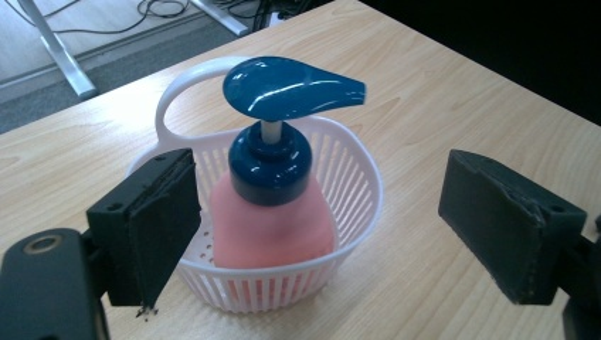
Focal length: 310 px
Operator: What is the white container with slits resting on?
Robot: A light wooden tabletop
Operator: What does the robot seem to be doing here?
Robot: It seems to be placing a pump bottle into a basket or taking it out.
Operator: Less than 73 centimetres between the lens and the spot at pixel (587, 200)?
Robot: yes
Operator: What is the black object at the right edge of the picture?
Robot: It is one of the gripper's dark fingers.
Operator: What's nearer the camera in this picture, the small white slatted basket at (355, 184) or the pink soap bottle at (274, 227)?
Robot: the pink soap bottle
